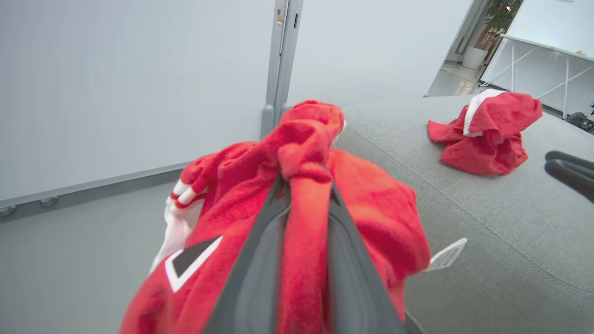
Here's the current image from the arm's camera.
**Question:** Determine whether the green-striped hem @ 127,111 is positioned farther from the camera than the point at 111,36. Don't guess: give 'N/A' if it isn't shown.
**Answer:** N/A

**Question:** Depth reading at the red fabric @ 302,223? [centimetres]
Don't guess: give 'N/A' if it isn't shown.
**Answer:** 6.8 cm

